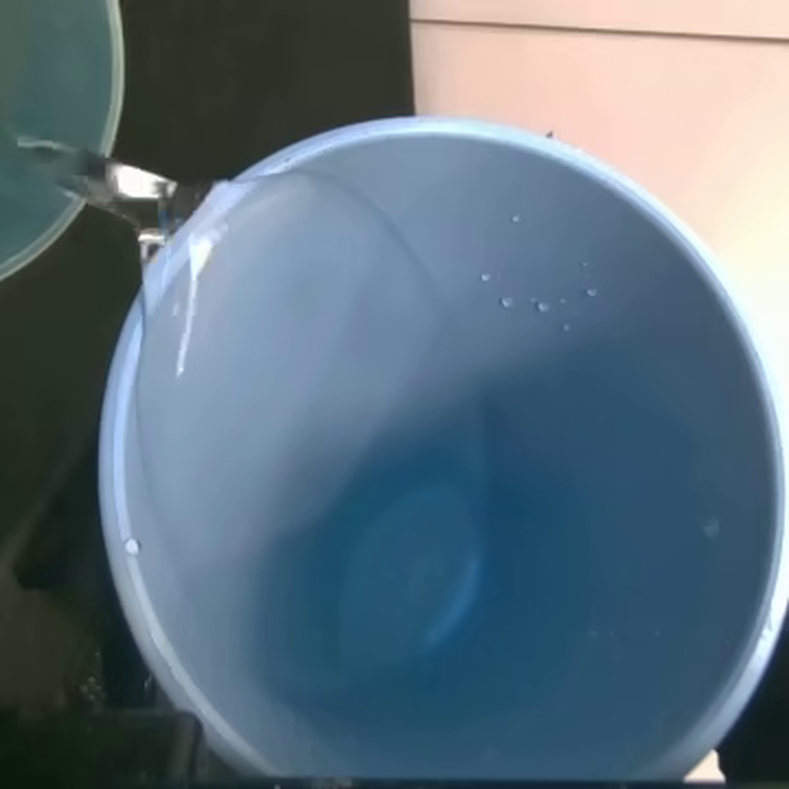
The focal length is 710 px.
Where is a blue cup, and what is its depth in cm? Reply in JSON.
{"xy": [448, 478], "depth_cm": 12.8}
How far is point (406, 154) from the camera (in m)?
0.083
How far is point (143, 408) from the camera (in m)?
0.077
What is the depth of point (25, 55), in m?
0.121
